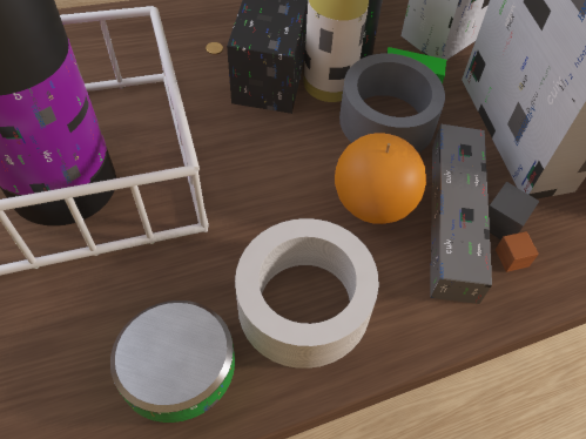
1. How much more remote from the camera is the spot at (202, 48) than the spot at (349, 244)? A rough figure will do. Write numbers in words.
seven inches
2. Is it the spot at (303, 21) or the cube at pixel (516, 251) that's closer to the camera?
the cube at pixel (516, 251)
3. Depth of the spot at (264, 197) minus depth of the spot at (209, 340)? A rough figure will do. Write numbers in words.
four inches
